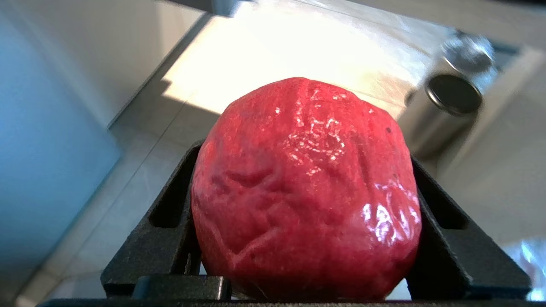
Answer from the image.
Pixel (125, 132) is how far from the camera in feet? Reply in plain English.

Seen from the camera, pixel (125, 132) lies at a depth of 3.9 feet.

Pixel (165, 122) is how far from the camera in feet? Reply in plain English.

Seen from the camera, pixel (165, 122) lies at a depth of 4.0 feet.

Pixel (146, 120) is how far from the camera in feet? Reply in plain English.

Seen from the camera, pixel (146, 120) lies at a depth of 4.0 feet.

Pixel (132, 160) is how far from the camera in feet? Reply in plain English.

Seen from the camera, pixel (132, 160) lies at a depth of 3.7 feet.

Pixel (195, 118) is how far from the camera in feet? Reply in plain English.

Seen from the camera, pixel (195, 118) lies at a depth of 4.1 feet.

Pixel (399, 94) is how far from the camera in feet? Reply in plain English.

Seen from the camera, pixel (399, 94) lies at a depth of 4.6 feet.

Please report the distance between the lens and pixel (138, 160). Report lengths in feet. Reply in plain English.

The camera is separated from pixel (138, 160) by 3.7 feet.

